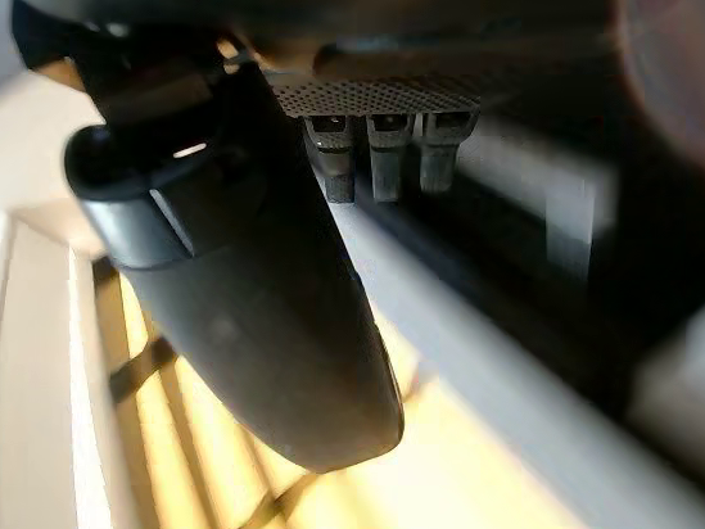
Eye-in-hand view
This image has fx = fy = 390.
[request] how much behind the surface at 87,176 is the surface at 581,367
[centimeters] Just the number.
[reply] 15.3
[request] how much behind the surface at 281,236 is the surface at 602,414
[centimeters] Just the number.
[reply] 12.8
[request] Tell me how far into the scene the surface at 256,277 sits, measured from the camera. [centimeters] Just the number.
[reply] 6.1
[request] Report the depth value at the surface at 260,383. [centimeters] Just the number.
[reply] 7.3
